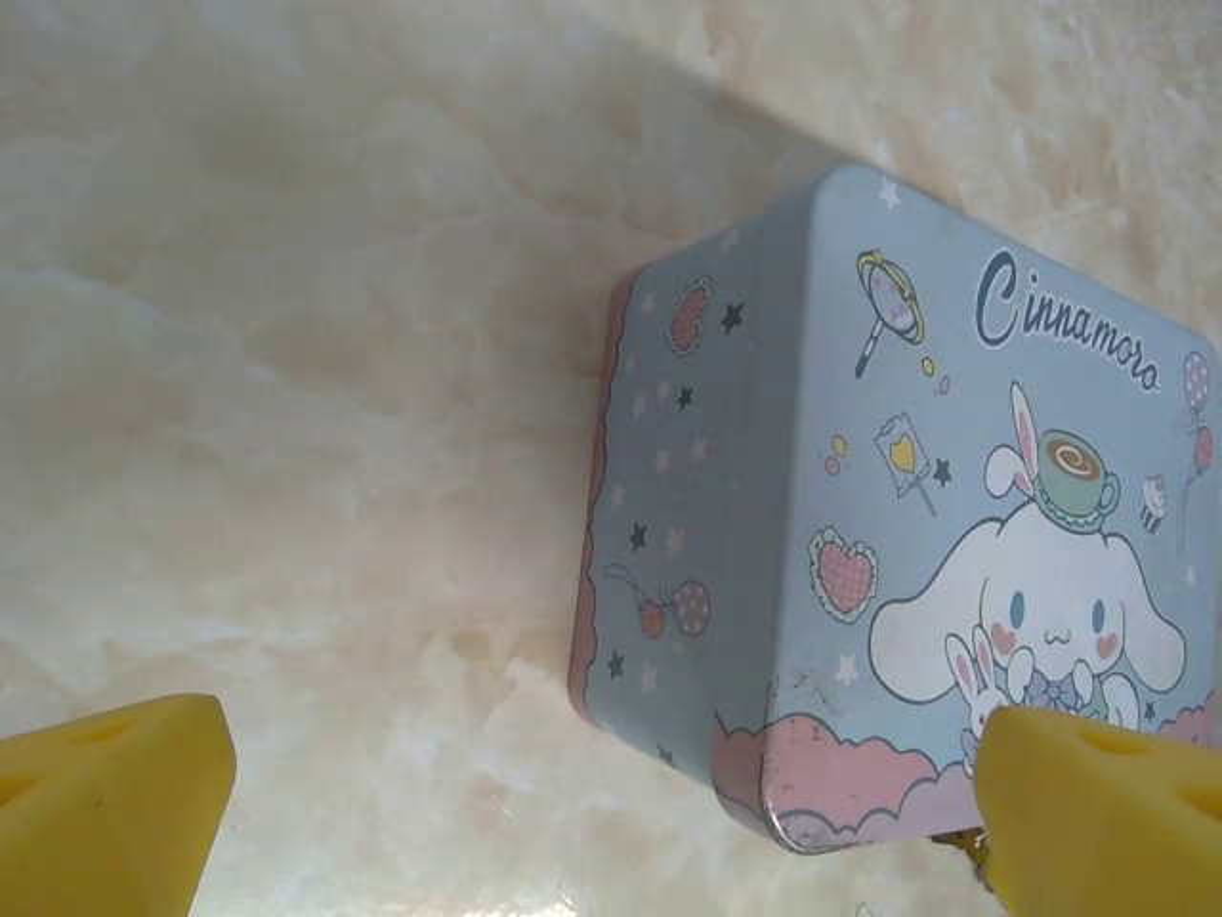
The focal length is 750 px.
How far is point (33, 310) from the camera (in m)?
0.139
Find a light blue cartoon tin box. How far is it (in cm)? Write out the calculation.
Location: (905, 488)
Edge pixels: (886, 836), (908, 189)
Apparent size = √((908 − 886)² + (836 − 189)²) = 647 px
True size ≈ 12.6 cm
Depth = focal length × true size ÷ apparent size = 750 × 12.6 ÷ 647 = 14.6 cm
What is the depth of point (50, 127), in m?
0.141
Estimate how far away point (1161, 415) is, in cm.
20.1
